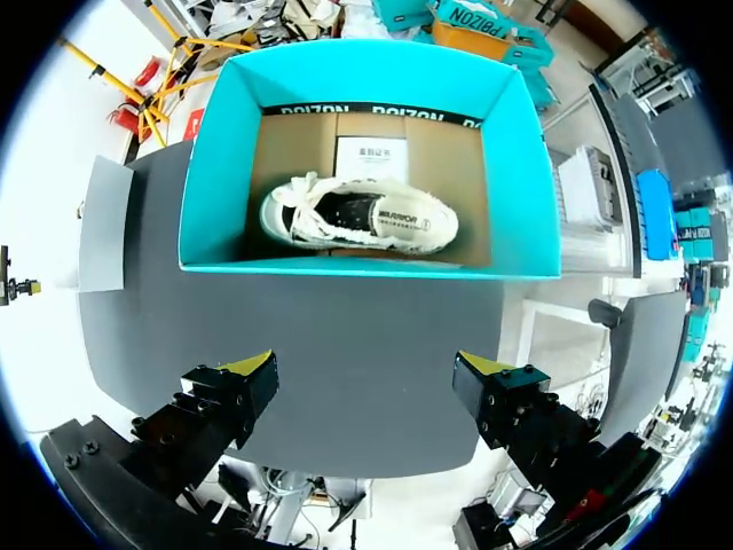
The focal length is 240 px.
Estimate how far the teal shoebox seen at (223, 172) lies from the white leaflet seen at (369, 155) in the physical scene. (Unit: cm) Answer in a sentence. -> As the crow flies, the white leaflet seen at (369, 155) to the teal shoebox seen at (223, 172) is 21.7cm.
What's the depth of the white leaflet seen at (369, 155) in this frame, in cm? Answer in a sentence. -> The distance between the lens and the white leaflet seen at (369, 155) is 34.7cm.
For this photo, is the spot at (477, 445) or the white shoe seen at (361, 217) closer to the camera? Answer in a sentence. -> Checking the spot at (477, 445) against the white shoe seen at (361, 217), the one with less depth is the white shoe seen at (361, 217).
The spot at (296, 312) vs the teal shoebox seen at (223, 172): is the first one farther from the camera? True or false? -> True
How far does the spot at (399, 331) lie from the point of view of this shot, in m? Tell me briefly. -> The spot at (399, 331) is at a depth of 0.351m.
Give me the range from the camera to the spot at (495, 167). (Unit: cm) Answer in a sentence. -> Seen from the camera, the spot at (495, 167) lies at a depth of 31.5cm.
